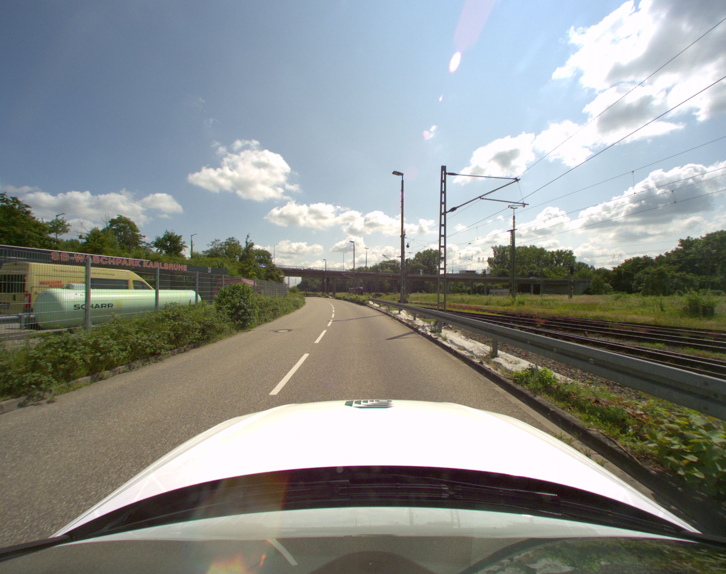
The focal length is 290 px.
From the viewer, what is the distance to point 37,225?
117 feet

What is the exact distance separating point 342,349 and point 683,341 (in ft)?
37.0

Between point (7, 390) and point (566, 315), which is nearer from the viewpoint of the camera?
point (7, 390)

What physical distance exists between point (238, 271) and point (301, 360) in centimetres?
6568

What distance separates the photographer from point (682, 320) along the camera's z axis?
48.9 feet

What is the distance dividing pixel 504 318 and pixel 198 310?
18.1m

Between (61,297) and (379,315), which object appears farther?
(379,315)

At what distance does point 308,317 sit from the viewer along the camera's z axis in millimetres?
18023

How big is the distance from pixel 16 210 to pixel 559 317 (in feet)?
192

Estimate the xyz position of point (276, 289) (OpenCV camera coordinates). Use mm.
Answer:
(-7726, 210, 25670)

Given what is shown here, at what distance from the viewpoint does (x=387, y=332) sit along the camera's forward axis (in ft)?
35.0

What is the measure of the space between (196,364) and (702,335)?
57.5 feet

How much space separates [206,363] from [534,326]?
13030mm

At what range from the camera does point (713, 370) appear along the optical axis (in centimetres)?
642

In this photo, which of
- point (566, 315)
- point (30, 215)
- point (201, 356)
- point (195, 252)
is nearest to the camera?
point (201, 356)

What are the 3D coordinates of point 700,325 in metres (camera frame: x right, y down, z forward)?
(16.54, 1.87, 14.06)

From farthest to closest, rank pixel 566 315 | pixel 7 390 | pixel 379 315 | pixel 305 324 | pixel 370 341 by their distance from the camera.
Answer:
pixel 566 315, pixel 379 315, pixel 305 324, pixel 370 341, pixel 7 390

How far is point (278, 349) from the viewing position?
7846mm

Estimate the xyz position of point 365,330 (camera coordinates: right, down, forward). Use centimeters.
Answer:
(8, 169, 1131)

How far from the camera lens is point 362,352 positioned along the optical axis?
7.17 metres

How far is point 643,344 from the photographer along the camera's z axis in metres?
9.63

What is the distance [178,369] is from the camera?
5905 millimetres

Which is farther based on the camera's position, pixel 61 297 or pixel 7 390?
pixel 61 297
